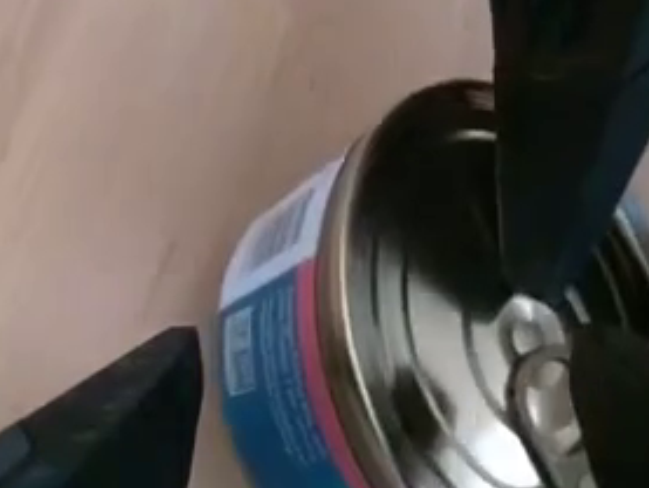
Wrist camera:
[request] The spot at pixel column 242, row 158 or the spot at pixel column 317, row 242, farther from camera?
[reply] The spot at pixel column 242, row 158.
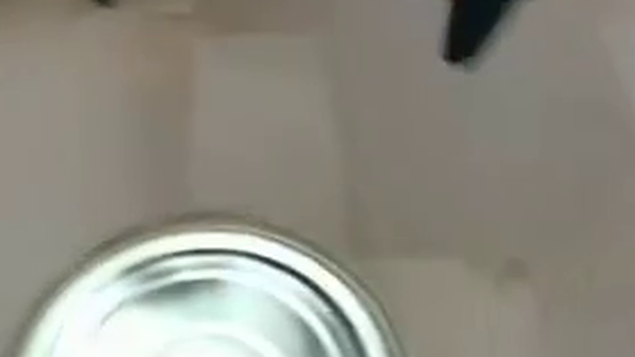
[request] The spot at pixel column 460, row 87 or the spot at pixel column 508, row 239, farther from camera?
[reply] The spot at pixel column 460, row 87.
